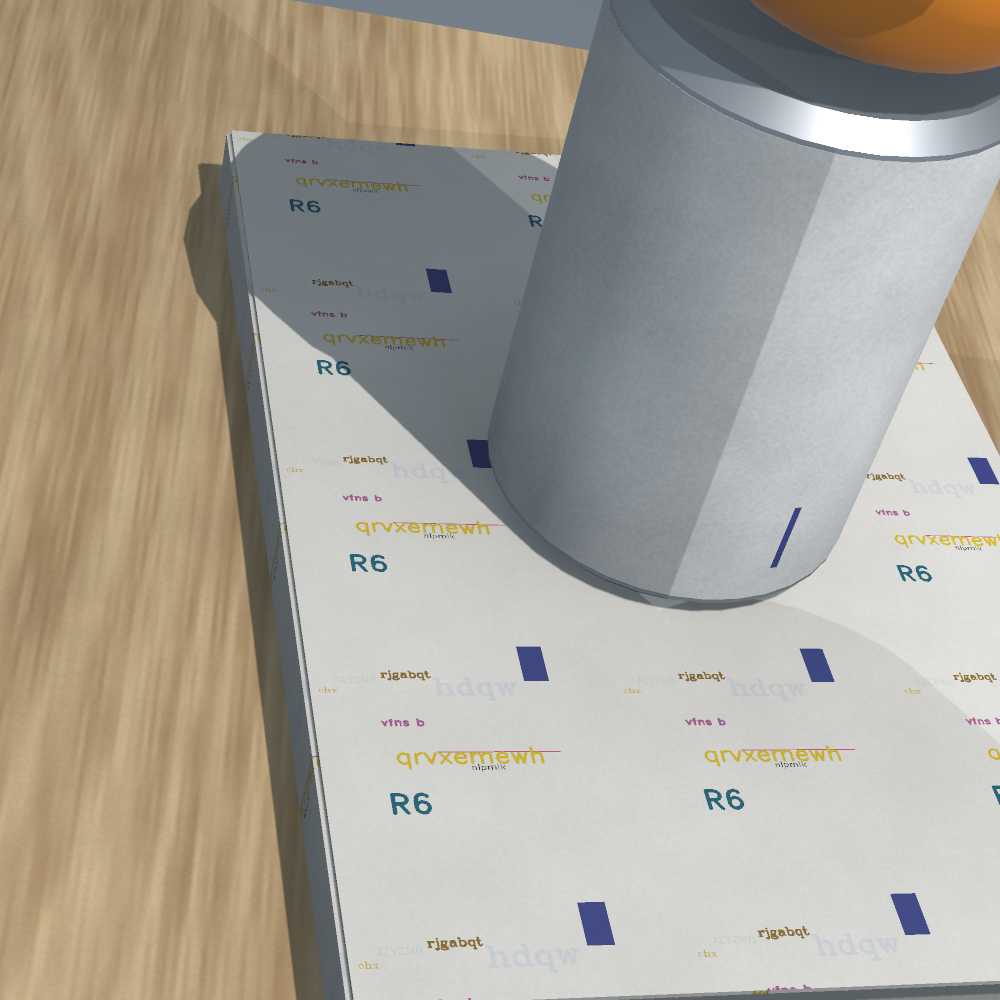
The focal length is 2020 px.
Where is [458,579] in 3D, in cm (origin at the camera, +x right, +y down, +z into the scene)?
(-0.8, 1.5, 37.9)

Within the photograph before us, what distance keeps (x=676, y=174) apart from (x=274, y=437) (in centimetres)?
11.0

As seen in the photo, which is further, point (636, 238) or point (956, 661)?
point (956, 661)

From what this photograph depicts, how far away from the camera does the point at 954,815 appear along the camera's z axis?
1.187 ft

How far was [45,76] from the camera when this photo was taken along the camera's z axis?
0.501m

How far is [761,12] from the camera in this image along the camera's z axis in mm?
332

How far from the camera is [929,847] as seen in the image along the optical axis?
35.5 centimetres

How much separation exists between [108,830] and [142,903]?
0.62 inches

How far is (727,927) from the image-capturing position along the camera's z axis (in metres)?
0.333

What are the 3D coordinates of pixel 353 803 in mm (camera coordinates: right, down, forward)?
(-24, 51, 336)

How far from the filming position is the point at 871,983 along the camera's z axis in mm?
331

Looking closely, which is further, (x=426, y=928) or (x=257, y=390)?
(x=257, y=390)

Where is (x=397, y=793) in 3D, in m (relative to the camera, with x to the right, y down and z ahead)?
(-0.017, 0.049, 0.339)

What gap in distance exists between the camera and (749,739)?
0.365 meters

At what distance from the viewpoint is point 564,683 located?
1.200 ft

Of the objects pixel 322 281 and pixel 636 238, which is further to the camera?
pixel 322 281

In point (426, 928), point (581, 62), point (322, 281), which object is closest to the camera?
point (426, 928)

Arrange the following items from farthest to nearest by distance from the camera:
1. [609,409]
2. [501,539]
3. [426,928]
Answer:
[501,539] > [609,409] > [426,928]

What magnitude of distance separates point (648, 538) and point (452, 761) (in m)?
0.058

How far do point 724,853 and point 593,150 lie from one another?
0.122 metres

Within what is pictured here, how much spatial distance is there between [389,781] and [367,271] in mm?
142

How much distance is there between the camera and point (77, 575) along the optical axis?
1.254 ft

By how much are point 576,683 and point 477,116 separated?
0.211m
